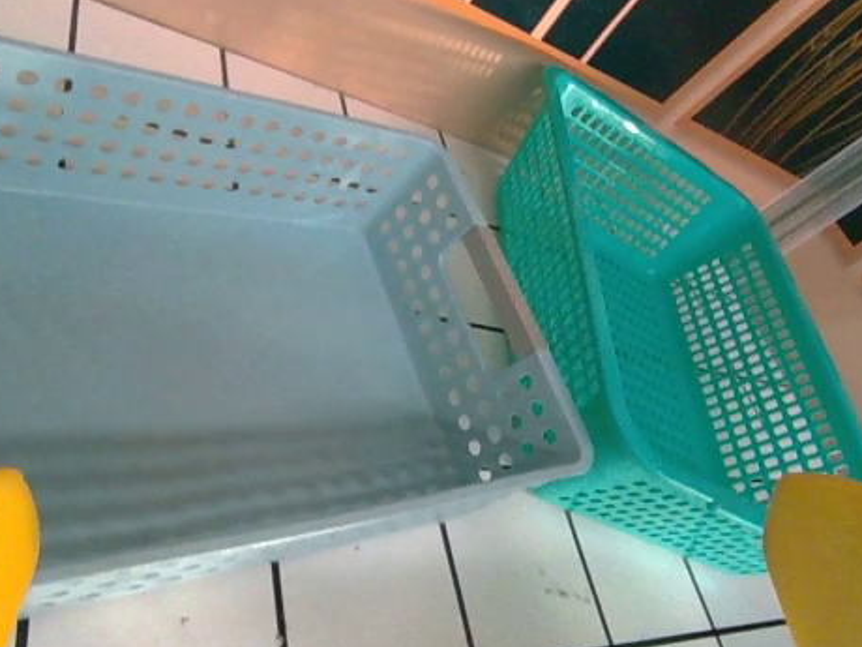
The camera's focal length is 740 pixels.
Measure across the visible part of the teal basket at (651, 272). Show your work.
Real span ≈ 33.5 cm
Edge pixels: (539, 116), (753, 571)
Span in the image = √((753 − 539)² + (571 − 116)²) = 503 px
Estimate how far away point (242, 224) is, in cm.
42.5
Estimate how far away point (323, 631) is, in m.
0.313
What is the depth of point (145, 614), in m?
0.277
